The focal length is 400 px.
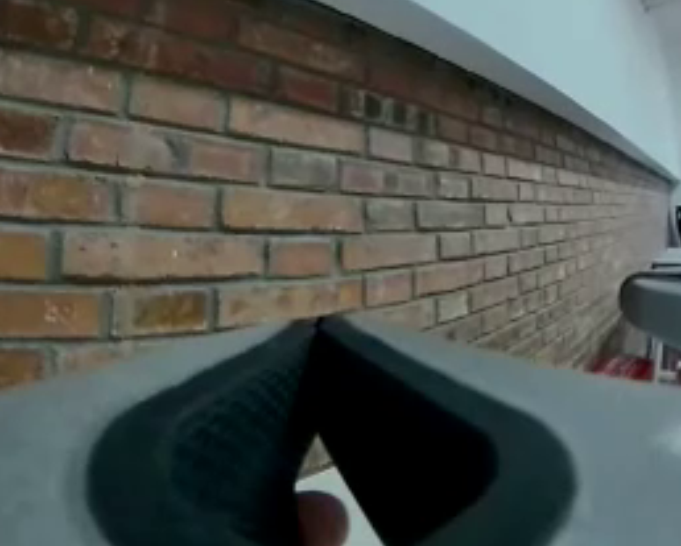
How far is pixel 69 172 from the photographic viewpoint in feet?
1.121

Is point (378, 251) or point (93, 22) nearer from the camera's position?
point (93, 22)

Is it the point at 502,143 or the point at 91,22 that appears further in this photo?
the point at 502,143

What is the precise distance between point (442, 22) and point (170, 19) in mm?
377

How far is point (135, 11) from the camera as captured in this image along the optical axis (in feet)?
1.112

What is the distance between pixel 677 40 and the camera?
2.451 m

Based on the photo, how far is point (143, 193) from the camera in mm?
396

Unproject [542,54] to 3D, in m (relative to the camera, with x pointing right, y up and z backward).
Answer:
(0.440, 0.431, -0.700)

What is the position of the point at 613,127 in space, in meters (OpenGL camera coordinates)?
(0.940, 0.426, -1.150)

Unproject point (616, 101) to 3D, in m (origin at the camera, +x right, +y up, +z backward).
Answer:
(1.014, 0.543, -1.189)

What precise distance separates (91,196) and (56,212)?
0.038m

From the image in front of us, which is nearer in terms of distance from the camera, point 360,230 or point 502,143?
point 360,230

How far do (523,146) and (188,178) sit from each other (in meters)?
0.896

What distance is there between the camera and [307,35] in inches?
19.42

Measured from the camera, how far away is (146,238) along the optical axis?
0.407m

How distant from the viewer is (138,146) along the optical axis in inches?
14.96

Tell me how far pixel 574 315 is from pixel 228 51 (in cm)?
138.7

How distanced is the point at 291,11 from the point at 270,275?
369mm

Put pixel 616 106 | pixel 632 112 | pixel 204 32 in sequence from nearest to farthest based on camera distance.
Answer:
pixel 204 32 → pixel 616 106 → pixel 632 112

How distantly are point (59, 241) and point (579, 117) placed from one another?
126.9 centimetres

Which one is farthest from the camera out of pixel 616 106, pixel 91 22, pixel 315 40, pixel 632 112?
pixel 632 112

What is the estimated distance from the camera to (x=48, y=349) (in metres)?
0.360

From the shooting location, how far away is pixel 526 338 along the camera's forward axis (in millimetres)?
1069
